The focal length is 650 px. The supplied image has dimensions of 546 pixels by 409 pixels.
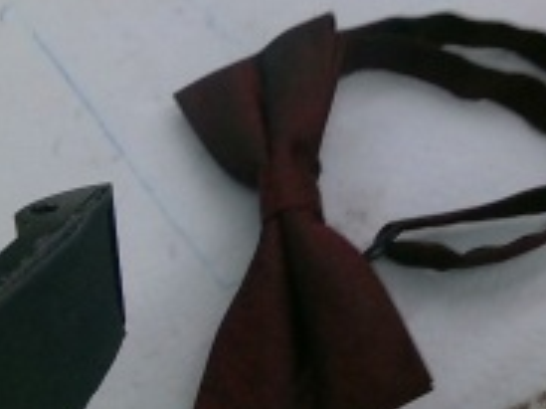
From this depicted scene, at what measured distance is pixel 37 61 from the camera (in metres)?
0.23

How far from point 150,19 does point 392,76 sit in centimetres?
9.2

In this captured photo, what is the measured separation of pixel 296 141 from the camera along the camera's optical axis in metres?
0.18

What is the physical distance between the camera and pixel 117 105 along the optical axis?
0.22 meters

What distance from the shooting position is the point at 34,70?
231 mm

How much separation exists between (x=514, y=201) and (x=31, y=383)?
0.14m

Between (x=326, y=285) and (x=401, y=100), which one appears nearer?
(x=326, y=285)

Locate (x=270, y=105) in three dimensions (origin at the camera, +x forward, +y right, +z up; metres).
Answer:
(0.185, -0.001, 0.028)

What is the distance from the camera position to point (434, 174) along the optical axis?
197 millimetres

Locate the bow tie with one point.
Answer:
(299, 279)

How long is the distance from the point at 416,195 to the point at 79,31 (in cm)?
13.7

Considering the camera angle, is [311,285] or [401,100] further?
[401,100]

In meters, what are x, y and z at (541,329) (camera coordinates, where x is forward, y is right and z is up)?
(0.170, 0.072, -0.034)

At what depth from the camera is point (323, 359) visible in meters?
0.15

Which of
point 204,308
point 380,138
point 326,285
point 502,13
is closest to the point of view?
point 326,285

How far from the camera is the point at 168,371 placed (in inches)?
6.82

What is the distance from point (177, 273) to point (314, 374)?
5.7 centimetres

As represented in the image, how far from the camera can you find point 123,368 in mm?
174
